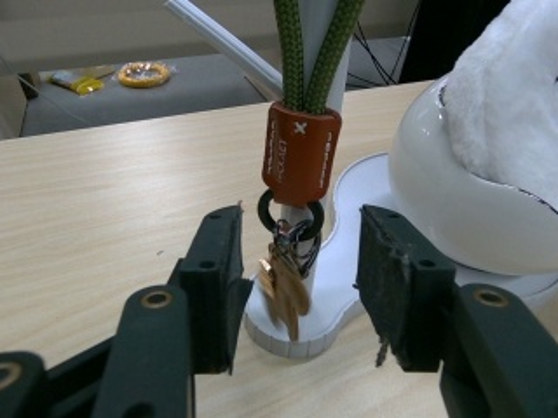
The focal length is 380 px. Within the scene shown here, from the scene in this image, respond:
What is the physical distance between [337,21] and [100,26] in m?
1.439

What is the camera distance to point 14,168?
12.75 inches

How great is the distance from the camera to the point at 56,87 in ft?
6.489

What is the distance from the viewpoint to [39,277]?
234 millimetres

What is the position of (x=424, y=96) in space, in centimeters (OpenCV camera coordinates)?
(8.4, -6.5, 22.0)

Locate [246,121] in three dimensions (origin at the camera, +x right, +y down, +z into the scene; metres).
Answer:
(-0.035, -0.095, 0.409)

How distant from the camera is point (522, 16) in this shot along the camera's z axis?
17.8cm

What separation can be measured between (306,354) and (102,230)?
16.8 centimetres

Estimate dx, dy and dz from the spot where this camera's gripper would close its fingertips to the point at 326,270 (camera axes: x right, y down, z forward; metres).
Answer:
(0.022, 0.031, 0.120)

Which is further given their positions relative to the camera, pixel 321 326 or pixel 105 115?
pixel 105 115

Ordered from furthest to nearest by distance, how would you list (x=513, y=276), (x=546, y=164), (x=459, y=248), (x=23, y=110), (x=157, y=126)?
(x=23, y=110)
(x=157, y=126)
(x=513, y=276)
(x=459, y=248)
(x=546, y=164)

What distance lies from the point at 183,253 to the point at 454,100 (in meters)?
0.186

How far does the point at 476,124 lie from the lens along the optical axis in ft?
0.588

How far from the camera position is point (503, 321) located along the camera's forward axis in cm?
6.2

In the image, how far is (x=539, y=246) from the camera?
0.619 ft

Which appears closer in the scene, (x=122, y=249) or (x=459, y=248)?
(x=459, y=248)

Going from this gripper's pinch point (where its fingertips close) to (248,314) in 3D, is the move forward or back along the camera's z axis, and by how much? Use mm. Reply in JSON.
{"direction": "forward", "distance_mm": 94}

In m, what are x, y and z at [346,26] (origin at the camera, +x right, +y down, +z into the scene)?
(0.020, -0.055, 0.113)

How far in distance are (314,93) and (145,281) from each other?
0.560 feet

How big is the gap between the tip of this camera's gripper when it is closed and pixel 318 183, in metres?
0.029

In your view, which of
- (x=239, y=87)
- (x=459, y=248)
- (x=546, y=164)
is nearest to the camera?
(x=546, y=164)

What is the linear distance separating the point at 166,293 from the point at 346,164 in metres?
0.298

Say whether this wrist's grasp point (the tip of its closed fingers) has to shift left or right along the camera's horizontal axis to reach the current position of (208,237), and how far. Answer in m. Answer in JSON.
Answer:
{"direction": "left", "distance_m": 0.024}

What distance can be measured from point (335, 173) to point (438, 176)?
0.146 meters

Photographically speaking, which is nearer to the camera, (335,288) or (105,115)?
(335,288)

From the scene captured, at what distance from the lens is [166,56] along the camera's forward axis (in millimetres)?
1411

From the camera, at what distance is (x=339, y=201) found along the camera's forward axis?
28.9 centimetres
